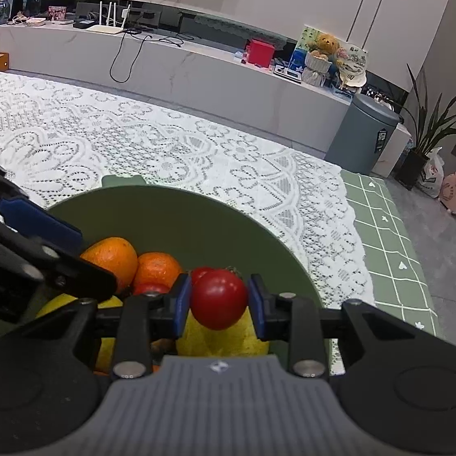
- With the gripper opened to 6cm, will the red tomato at (219, 299) fit between the fingers?
a) Yes
b) No
- a
- What distance separates the grey bin at (368, 124) from the red tomato at (219, 299)?
a) 67cm
b) 134cm
- b
- Next: the red tomato at (219, 299) or the grey bin, which is closer to the camera?
a) the grey bin
b) the red tomato
- b
